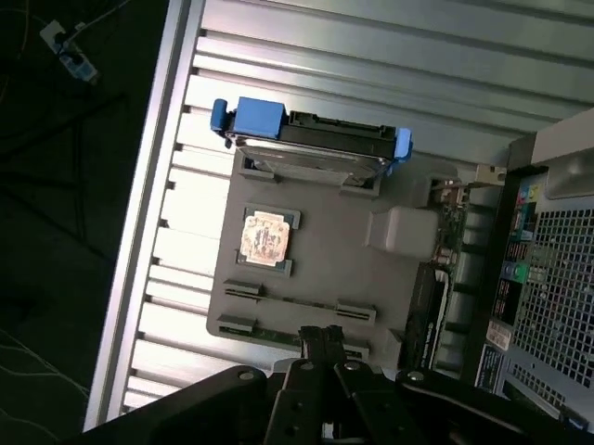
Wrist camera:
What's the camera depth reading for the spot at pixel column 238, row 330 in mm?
341 millimetres
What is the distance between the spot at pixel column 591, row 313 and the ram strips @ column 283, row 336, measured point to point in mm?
240 millimetres
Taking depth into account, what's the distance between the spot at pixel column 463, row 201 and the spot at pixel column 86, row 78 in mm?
1318 millimetres
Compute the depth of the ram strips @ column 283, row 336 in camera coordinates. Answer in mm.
353 millimetres
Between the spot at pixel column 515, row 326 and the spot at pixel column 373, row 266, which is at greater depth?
the spot at pixel column 373, row 266
